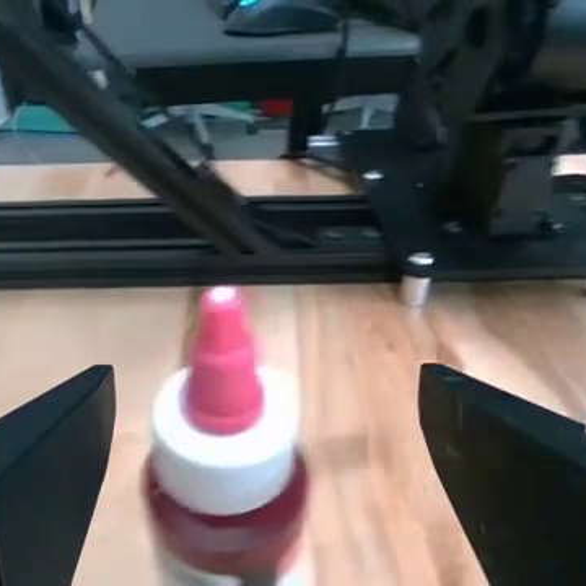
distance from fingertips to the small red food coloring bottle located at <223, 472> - 1.0 inches
